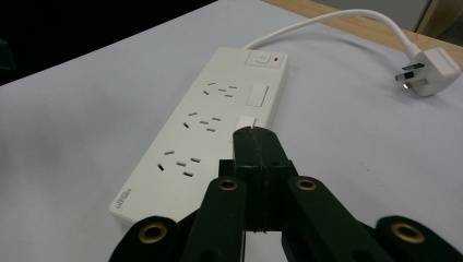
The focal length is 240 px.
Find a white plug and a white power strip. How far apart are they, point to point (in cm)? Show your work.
White plug: at (432, 70), depth ≈ 21.0 cm
White power strip: at (228, 102), depth ≈ 21.8 cm
Offset across the image ≈ 18.4 cm
Depth offset = 21.8 - 21.0 = 0.8 cm
Straight-line distance = √(offset across the image² + depth offset²) = √(18.4² + 0.8²) = 18.4 cm
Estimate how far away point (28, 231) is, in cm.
18.1
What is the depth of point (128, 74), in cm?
30.9
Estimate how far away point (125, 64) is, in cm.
32.6
